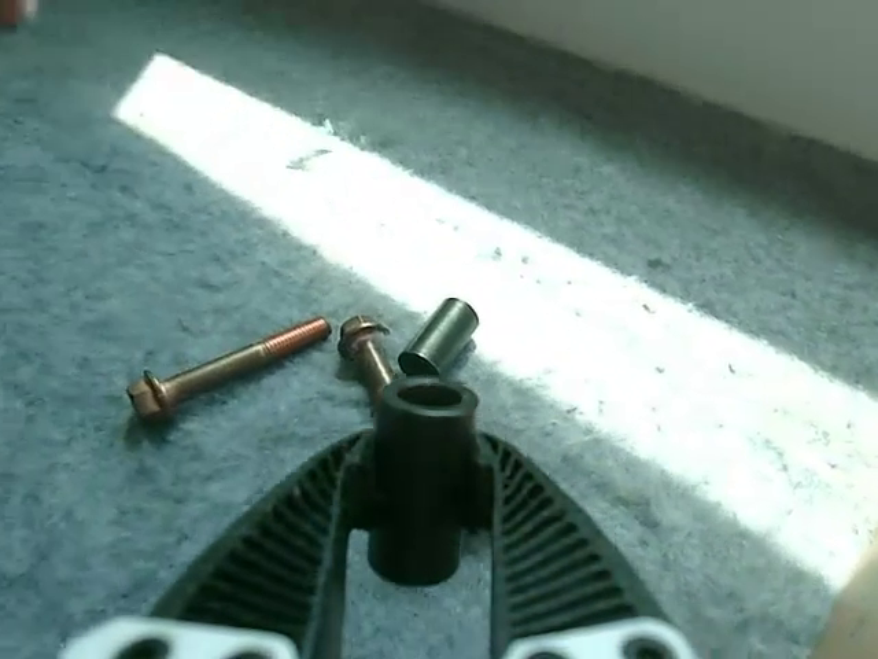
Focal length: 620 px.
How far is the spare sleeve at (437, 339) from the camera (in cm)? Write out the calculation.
True span ≈ 1.6 cm
Endpoints: (424, 328), (457, 355)
Span in pixels = √((457 - 424)² + (355 - 328)²) = 43 px
Distance = focal length × true span / span in pixels = 620 × 1.6 / 43 = 23.1 cm
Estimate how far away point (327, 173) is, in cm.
32.1
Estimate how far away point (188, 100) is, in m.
0.358
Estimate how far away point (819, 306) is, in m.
0.282
